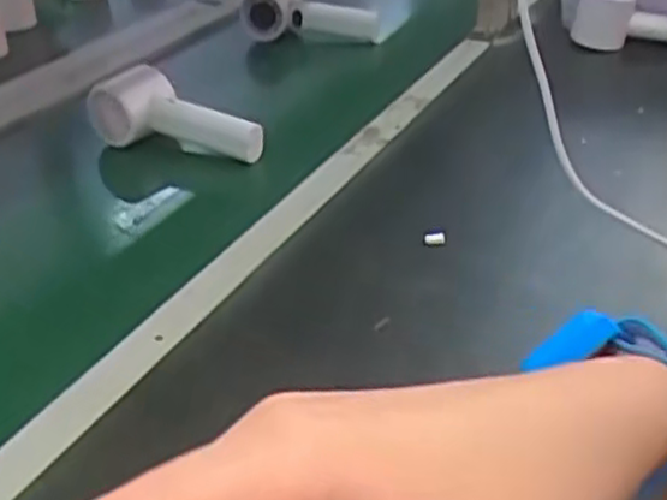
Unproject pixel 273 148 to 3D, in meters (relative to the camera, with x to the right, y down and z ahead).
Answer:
(-0.070, -0.119, 1.021)

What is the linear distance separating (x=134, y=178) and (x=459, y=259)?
30.3 cm

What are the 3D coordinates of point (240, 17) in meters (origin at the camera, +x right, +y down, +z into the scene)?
(-0.104, -0.261, 0.981)

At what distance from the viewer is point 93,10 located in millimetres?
1178

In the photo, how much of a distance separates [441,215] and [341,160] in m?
0.112

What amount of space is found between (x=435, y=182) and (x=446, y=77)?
0.150m

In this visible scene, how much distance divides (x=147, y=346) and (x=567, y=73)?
22.38 inches

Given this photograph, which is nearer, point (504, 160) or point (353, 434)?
point (353, 434)

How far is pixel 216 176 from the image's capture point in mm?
701

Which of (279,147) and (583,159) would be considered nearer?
(583,159)

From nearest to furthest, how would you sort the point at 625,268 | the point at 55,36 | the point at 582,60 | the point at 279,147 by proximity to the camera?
the point at 625,268, the point at 582,60, the point at 279,147, the point at 55,36

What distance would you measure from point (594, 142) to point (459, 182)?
0.114 m

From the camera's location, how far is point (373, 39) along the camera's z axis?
90.7 centimetres

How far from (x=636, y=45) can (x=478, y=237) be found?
0.328 m

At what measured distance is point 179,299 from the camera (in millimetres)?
543

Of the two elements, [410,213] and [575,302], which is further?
[410,213]

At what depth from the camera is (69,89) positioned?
91.8 centimetres

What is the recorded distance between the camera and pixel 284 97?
961 mm

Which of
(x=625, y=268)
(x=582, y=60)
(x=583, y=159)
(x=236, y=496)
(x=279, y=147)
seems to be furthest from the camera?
(x=279, y=147)

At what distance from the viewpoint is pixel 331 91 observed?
90.8cm

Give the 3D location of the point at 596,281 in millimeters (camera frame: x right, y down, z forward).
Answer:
(173, 21, 572)

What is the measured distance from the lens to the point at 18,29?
38.87 inches

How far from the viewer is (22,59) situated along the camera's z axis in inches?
42.50
